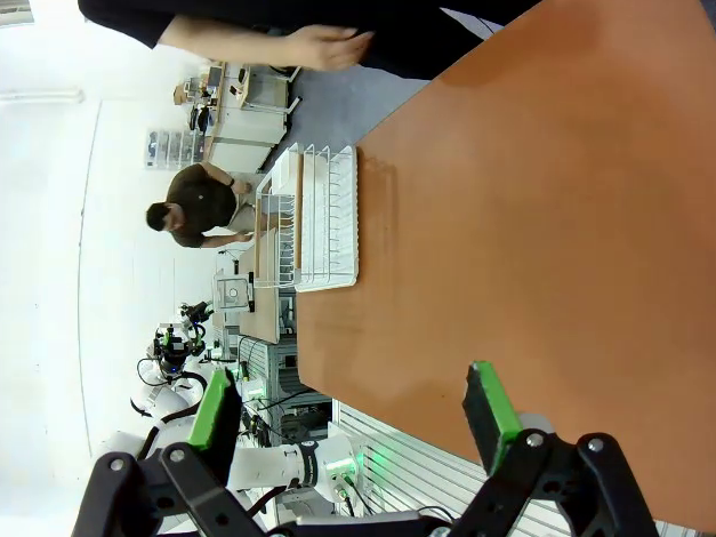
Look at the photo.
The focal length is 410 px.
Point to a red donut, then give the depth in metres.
I don't see the red donut anywhere in the frame.

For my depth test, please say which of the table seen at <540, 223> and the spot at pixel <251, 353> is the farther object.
The spot at pixel <251, 353> is further.

